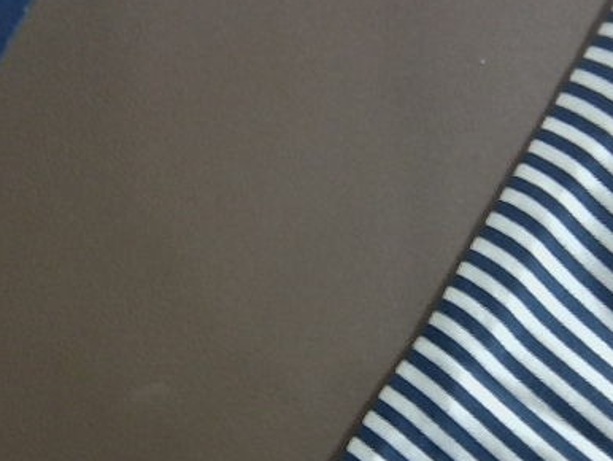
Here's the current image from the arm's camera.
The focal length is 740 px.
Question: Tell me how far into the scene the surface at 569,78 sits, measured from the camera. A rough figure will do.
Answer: 17 centimeters

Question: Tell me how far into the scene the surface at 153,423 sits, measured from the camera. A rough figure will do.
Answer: 15 centimeters

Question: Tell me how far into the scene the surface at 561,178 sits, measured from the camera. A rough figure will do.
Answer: 17 centimeters

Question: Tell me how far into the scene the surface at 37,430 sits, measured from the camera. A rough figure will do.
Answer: 15 centimeters

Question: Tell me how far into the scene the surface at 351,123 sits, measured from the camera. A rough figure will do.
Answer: 16 centimeters

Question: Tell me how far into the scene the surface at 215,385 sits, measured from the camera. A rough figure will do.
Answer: 15 centimeters

